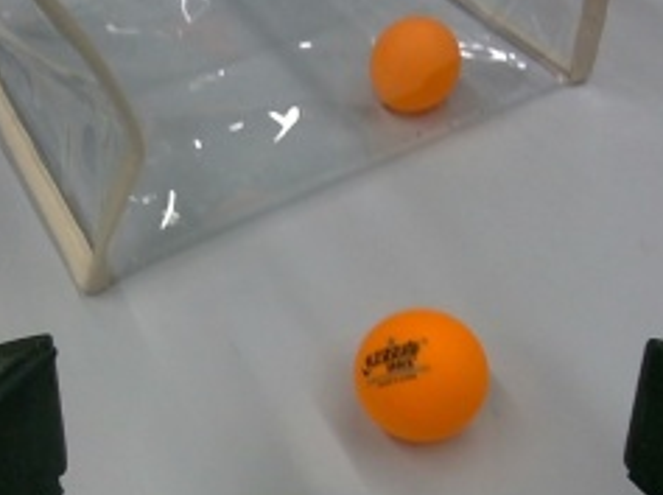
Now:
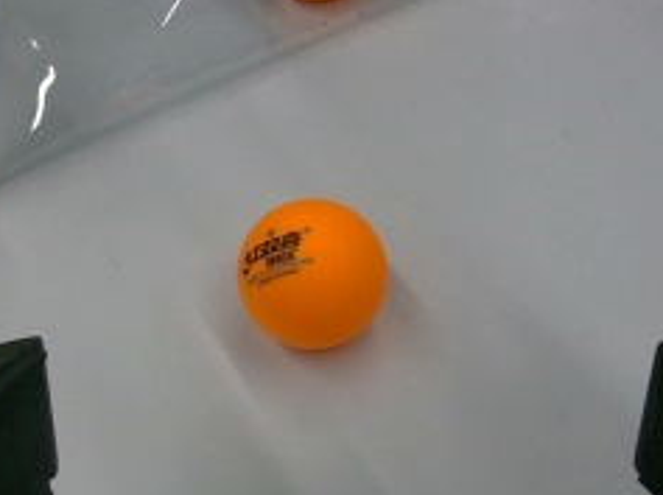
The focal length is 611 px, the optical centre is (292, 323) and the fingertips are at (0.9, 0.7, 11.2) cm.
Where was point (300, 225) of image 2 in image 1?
[417, 335]
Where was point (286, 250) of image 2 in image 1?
[406, 358]
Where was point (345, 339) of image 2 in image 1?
[449, 435]
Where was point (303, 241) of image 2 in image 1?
[421, 351]
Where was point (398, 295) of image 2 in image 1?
[498, 398]
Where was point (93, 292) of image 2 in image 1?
[218, 377]
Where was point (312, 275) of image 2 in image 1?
[428, 380]
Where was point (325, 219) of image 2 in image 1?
[438, 330]
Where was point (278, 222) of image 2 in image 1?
[396, 330]
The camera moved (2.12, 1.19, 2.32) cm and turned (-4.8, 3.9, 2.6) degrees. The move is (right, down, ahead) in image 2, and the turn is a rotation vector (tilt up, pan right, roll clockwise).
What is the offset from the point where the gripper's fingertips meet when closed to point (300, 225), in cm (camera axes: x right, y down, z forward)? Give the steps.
Same point in image 1: (417, 335)
Lens distortion: small
Corrected for the turn = (417, 335) rotated by (4.8, -3.9, -2.6) degrees = (374, 279)
Disparity in x = 374 - 300 = 74 px
Pixels from centre = 374 - 292 = 82 px
Depth = (focal length * move right - pixels from centre * move ahead) / disparity = (611 * 2.12 - 82 * 2.32) / 74 = (1295.32 - 190.24) / 74 = 1105.08 / 74 = 14.9 cm
Right of the camera = (x - centre x) * depth / focal length = (300 - 292) * 14.9 / 611 = 0.2 cm
Down from the camera = (y - centre y) * depth / focal length = (225 - 323) * 14.9 / 611 = -2.4 cm
From the fingertips = (right, down, depth) - fingertips = (0.2, -2.4, 14.9) - (0.9, 0.7, 11.2) = (-0.7, -3.1, 3.7) cm
If I closed now, would that point be between the fingertips? no
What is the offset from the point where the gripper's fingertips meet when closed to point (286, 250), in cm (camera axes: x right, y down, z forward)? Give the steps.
Same point in image 1: (406, 358)
Lens distortion: small
Corrected for the turn = (406, 358) rotated by (4.8, -3.9, -2.6) degrees = (364, 302)
Disparity in x = 364 - 286 = 78 px
Pixels from centre = 364 - 292 = 72 px
Depth = (focal length * move right - pixels from centre * move ahead) / disparity = (611 * 2.12 - 72 * 2.32) / 78 = (1295.32 - 167.04) / 78 = 1128.28 / 78 = 14.5 cm
Right of the camera = (x - centre x) * depth / focal length = (286 - 292) * 14.5 / 611 = -0.1 cm
Down from the camera = (y - centre y) * depth / focal length = (250 - 323) * 14.5 / 611 = -1.7 cm
From the fingertips = (right, down, depth) - fingertips = (-0.1, -1.7, 14.5) - (0.9, 0.7, 11.2) = (-1.0, -2.4, 3.3) cm
If I closed now, would that point be between the fingertips? no
